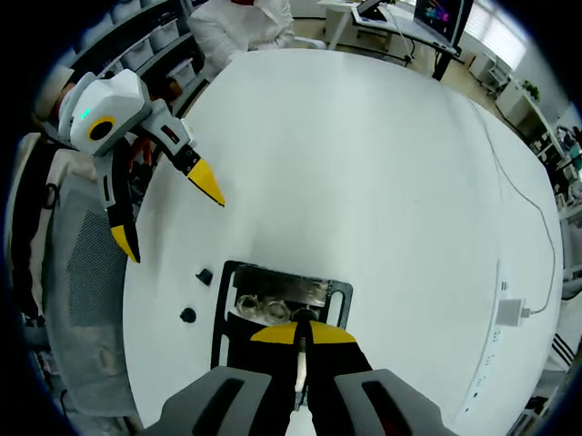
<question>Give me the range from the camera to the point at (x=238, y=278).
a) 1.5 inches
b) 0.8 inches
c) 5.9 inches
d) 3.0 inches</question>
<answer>c</answer>
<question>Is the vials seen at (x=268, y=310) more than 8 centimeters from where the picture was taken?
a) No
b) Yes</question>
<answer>b</answer>
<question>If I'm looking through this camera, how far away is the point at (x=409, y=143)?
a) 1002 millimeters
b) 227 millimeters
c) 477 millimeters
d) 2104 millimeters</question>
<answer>b</answer>
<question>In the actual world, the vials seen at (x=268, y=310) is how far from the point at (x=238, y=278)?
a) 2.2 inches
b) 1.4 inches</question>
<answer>b</answer>
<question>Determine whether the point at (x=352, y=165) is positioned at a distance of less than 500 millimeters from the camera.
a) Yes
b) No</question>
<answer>a</answer>
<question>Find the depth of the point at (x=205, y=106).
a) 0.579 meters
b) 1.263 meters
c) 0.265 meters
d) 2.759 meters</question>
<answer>c</answer>
